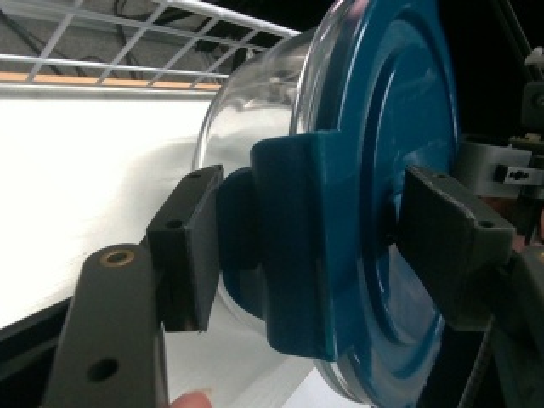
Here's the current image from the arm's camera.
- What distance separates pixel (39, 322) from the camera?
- 7.3 cm
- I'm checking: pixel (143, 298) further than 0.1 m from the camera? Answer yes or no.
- no
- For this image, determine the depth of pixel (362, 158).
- 10.7 cm
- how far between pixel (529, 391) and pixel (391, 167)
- 8.0 cm
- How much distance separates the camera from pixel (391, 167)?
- 12.7 cm
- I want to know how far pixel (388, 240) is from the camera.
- 12.3 cm
